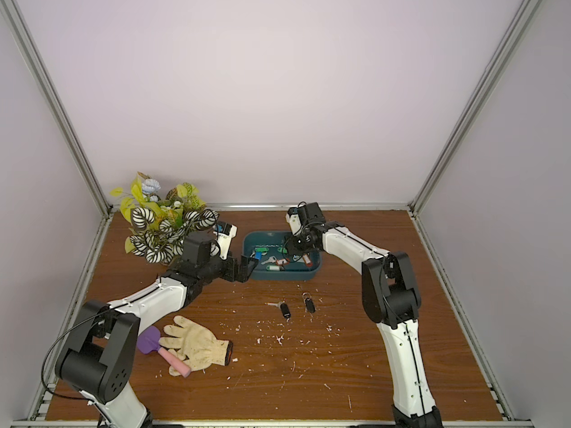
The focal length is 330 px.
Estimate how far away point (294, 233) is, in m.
0.992
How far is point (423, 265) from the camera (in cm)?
110.4
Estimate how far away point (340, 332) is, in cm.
92.7
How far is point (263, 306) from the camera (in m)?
0.981
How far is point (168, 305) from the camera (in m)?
0.626
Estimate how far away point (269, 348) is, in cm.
89.9
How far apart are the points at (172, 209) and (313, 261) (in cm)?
48.1
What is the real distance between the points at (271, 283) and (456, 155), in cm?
72.3
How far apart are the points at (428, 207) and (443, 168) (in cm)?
17.9
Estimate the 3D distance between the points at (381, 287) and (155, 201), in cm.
64.8
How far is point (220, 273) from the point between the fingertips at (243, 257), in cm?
12.3
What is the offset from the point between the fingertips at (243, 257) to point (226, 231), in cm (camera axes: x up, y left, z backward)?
7.2, 4.3, 10.0
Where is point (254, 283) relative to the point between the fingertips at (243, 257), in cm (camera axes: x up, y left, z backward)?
-8.8, -3.5, -11.1
